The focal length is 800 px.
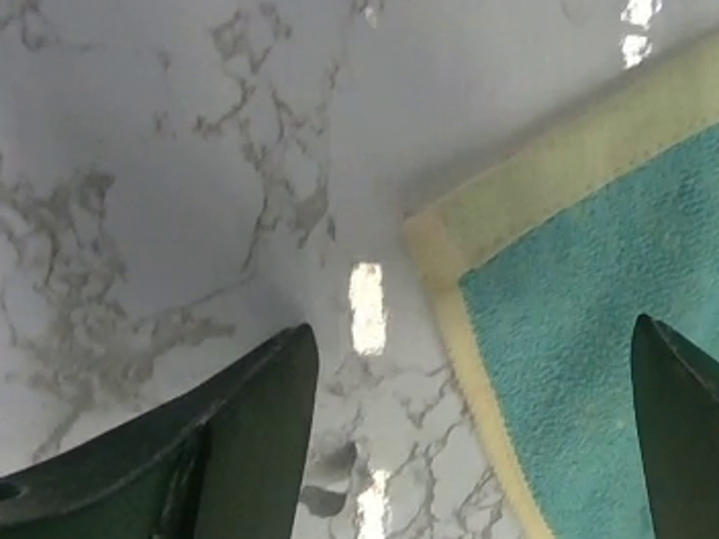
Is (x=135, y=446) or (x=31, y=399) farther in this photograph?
(x=31, y=399)

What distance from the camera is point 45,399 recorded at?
147 mm

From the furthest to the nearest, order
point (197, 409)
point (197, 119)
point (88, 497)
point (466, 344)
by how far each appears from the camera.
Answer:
point (466, 344)
point (197, 119)
point (197, 409)
point (88, 497)

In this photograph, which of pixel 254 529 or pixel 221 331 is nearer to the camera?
pixel 254 529

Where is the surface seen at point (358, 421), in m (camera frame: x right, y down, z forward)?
(0.000, 0.031, 0.167)

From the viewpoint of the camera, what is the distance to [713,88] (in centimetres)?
15.4

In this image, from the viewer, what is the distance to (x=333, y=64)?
0.438 feet

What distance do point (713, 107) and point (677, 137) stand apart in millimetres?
10

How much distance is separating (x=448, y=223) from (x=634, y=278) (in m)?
0.05

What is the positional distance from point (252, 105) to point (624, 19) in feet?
0.23

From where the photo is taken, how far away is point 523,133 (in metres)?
0.15

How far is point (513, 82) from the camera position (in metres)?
0.14

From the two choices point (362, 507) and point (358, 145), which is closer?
point (358, 145)

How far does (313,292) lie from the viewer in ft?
0.50

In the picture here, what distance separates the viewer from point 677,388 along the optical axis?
0.369ft

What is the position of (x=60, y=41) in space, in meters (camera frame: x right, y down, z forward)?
(-0.043, -0.033, 0.123)

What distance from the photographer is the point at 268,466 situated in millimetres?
124

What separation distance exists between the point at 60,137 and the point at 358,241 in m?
0.05

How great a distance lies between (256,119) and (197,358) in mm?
46

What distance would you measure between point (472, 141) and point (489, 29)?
0.02 m

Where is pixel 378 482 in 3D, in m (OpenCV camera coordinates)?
(0.005, 0.046, 0.176)

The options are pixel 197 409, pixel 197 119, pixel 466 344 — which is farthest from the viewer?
pixel 466 344

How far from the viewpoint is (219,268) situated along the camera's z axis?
0.14m
